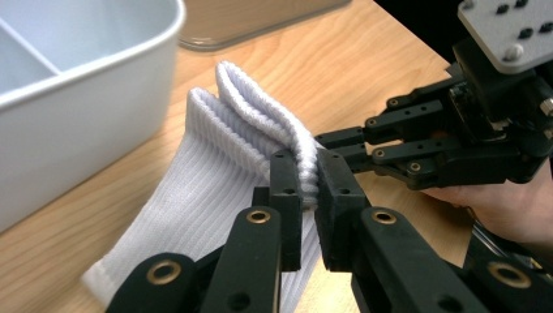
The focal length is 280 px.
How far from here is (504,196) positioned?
23.8cm

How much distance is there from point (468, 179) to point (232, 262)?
213mm

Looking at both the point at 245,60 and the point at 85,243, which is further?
the point at 245,60

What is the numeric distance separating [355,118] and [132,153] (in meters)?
0.26

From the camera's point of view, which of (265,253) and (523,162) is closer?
(265,253)

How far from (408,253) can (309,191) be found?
4.9cm

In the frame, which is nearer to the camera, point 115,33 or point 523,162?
point 523,162

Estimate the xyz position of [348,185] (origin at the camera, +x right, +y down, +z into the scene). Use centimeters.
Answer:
(2.2, 0.9, 8.5)

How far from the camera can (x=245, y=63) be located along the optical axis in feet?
1.15

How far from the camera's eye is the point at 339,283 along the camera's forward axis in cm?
25.3

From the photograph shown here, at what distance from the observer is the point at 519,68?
16.2 centimetres

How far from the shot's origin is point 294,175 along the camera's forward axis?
0.09 meters

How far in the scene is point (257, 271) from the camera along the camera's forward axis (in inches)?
2.17

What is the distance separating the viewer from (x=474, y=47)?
0.19m

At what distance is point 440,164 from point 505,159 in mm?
41

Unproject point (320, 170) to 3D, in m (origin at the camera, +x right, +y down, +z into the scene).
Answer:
(0.016, 0.005, 0.104)

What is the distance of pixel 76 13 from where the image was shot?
0.848 ft
